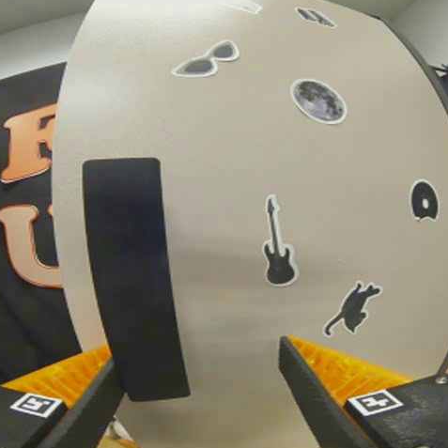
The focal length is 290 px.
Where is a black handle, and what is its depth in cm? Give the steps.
Pixel: (131, 278)
Opposite edges: (94, 284), (170, 274)
Apparent size = sqrt((170 - 94)^2 + (284 - 274)^2) = 77 px
Physical size: about 3.3 cm
Distance = focal length * physical size / apparent size = 290 * 3.3 / 77 = 12.4 cm
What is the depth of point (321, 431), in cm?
7.3
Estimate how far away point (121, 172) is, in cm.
11.0
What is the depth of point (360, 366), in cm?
10.0
